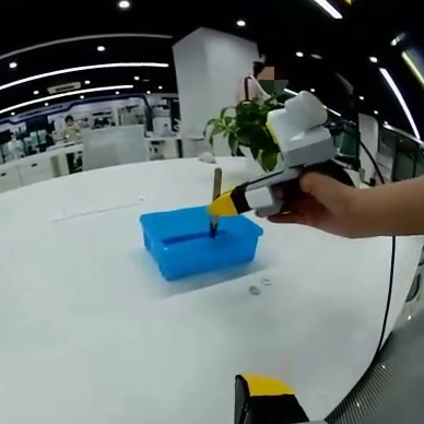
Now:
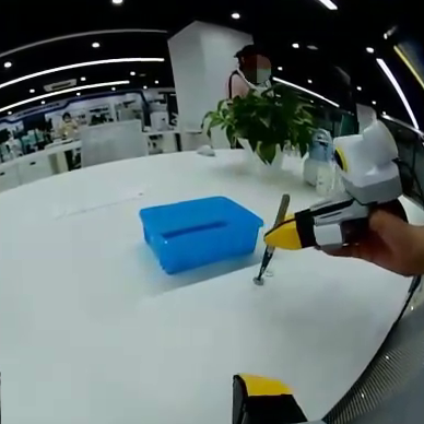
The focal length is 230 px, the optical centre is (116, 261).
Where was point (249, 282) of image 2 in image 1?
[248, 289]
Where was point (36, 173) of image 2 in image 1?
[37, 175]
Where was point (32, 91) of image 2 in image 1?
[36, 92]
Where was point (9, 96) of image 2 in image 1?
[13, 97]
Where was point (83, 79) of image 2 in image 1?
[87, 82]
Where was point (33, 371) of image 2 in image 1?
[30, 372]
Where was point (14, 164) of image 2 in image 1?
[16, 165]
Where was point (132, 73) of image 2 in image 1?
[136, 78]
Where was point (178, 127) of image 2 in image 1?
[180, 133]
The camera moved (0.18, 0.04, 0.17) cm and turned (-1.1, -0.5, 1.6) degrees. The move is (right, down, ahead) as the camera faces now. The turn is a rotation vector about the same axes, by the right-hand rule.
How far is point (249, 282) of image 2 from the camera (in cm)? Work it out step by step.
Match in image 1: (248, 289)
Lens distortion: too large to triangulate
Depth by eye: about 27.4 cm
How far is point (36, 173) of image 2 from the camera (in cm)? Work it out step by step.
Match in image 1: (37, 175)
Lens distortion: too large to triangulate
Depth by eye: about 238.4 cm
